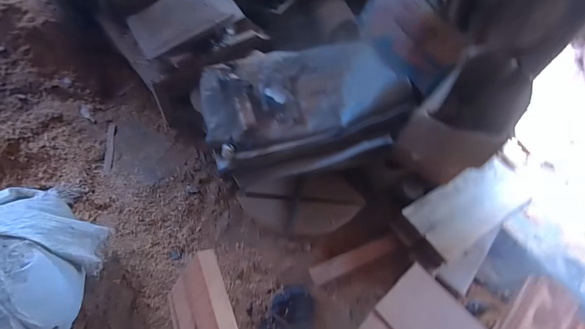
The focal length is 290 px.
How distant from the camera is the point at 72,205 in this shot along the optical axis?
3.807 feet

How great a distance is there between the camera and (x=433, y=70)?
92.4 centimetres

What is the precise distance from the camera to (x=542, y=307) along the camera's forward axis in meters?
1.06

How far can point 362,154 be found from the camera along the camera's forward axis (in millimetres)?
1114

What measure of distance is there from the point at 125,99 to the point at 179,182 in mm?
559

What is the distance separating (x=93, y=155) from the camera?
129.2cm

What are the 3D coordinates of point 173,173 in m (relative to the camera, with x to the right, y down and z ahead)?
(-0.541, 0.039, 1.304)

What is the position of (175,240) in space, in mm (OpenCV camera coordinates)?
(-477, 311, 1171)

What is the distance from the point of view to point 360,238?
1173 mm

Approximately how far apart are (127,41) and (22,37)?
542mm

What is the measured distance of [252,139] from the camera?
3.227 feet

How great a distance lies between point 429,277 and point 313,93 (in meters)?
0.79

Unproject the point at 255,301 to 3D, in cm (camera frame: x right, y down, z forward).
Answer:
(-14.4, 53.2, 111.5)

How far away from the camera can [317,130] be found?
3.298ft

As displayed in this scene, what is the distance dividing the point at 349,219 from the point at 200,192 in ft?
2.18

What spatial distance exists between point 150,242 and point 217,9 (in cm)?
96.0

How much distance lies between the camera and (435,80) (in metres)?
0.93

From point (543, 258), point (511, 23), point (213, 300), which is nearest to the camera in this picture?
point (213, 300)

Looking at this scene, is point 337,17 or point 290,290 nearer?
point 290,290

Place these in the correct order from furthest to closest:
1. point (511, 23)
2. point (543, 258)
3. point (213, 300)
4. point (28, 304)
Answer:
point (543, 258), point (511, 23), point (28, 304), point (213, 300)

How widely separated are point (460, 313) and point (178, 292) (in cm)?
89.5

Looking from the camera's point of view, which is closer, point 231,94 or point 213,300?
point 213,300

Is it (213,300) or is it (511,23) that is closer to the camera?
(213,300)
